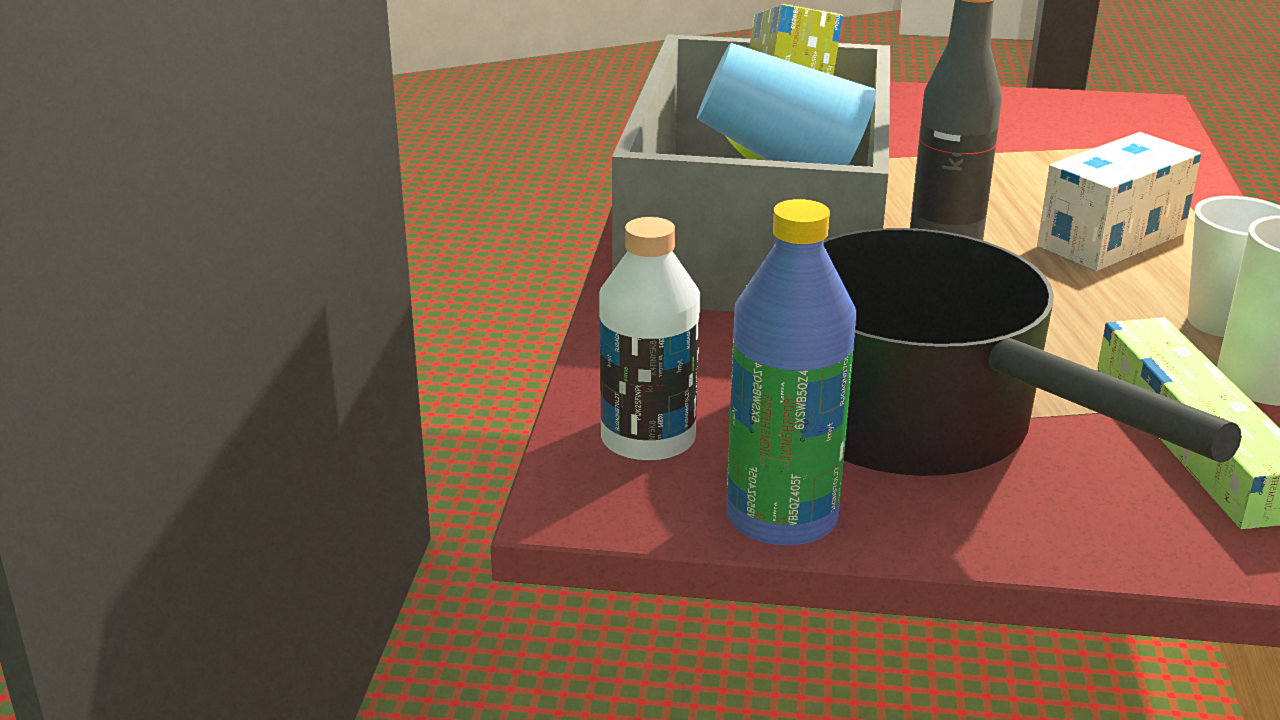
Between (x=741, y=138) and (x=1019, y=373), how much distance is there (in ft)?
1.084

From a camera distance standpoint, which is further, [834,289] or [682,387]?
[682,387]

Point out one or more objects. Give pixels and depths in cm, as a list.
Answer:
- cup (786, 108): 107.5 cm
- box (1208, 390): 93.9 cm

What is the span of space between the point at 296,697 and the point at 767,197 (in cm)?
75.7

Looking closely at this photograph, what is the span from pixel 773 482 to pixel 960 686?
100.1 centimetres

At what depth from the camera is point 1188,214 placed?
1.229 m

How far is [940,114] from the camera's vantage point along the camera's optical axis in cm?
111.9

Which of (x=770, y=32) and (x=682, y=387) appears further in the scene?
(x=770, y=32)

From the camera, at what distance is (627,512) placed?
88.5 centimetres

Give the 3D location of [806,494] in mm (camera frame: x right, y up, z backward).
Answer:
(96, -78, -841)

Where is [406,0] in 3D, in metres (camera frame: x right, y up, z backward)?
(-0.575, 0.886, -3.591)

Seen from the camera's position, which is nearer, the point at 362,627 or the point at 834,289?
the point at 834,289

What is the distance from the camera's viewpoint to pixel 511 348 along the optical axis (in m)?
2.446

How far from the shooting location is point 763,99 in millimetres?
1076

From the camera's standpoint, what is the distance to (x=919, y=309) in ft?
3.419

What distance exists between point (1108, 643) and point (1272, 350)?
91.3 centimetres

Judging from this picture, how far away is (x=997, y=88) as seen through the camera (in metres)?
1.116

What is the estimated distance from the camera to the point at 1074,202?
117.1 centimetres
